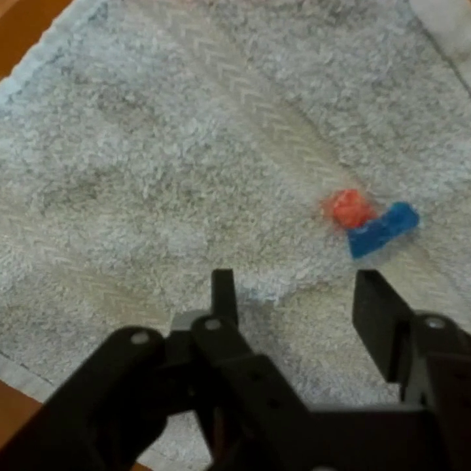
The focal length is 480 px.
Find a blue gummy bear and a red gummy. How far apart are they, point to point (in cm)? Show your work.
Blue gummy bear: at (369, 237), depth ≈ 18.8 cm
Red gummy: at (346, 207), depth ≈ 18.5 cm
Difference in the image plane ≈ 1.5 cm
Depth difference = 18.8 − 18.5 = 0.3 cm
Distance = √(difference in the image plane² + depth difference²) = √(1.5² + 0.3²) = 1.5 cm
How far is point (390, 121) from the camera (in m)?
0.172
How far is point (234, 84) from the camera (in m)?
0.163
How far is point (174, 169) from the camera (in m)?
0.173
